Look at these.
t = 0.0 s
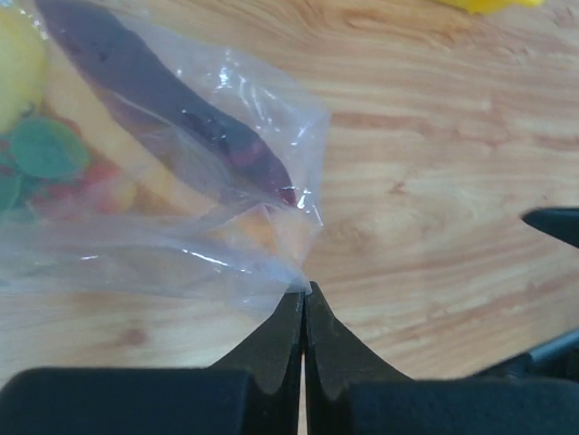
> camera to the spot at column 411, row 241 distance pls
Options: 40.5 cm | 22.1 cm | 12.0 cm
40.5 cm
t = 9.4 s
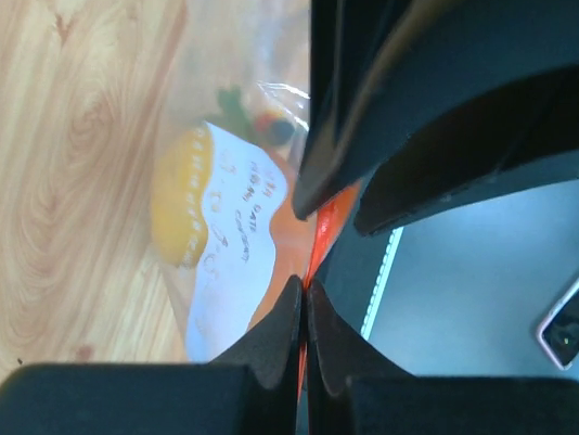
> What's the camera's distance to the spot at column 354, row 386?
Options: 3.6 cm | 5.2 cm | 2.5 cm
3.6 cm
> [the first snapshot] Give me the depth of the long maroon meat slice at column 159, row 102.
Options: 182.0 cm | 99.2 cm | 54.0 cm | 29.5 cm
29.5 cm
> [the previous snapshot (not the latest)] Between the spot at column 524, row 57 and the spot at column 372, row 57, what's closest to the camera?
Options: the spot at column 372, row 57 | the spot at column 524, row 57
the spot at column 372, row 57
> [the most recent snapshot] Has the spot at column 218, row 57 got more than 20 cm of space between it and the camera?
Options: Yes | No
Yes
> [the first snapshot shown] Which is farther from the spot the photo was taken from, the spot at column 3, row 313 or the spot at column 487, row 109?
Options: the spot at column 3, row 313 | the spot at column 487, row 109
the spot at column 487, row 109
